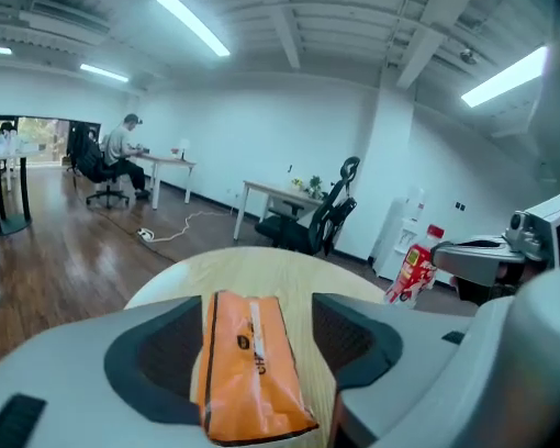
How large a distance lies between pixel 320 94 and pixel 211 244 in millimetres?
2636

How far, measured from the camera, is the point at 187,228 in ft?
6.14

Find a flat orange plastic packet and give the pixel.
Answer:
[247, 365]

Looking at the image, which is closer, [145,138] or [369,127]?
[369,127]

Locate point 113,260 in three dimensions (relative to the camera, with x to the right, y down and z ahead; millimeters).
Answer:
(-1324, 330, 954)

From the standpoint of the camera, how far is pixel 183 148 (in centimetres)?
233.7

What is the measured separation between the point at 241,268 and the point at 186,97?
4002 millimetres

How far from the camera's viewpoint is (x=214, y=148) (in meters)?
2.76

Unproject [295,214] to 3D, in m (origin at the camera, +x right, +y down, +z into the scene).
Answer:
(0.173, -0.100, 1.798)

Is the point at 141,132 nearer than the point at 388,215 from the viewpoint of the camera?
No

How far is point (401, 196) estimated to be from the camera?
2.23 metres

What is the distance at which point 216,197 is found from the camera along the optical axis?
3.02 m

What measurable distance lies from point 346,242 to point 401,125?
1867 millimetres

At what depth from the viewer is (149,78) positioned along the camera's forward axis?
8.465ft

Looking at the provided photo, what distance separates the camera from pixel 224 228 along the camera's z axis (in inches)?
87.95

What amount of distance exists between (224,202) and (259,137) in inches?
53.17

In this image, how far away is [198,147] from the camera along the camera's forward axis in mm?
2834
